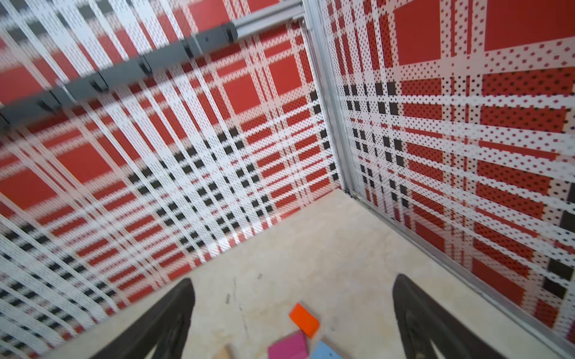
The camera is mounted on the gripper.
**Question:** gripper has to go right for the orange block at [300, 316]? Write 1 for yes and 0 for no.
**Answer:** 1

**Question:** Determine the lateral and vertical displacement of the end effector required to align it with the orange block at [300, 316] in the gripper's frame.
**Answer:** 1.7 centimetres to the right, then 25.9 centimetres down

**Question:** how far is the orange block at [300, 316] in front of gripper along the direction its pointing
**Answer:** 14.2 centimetres

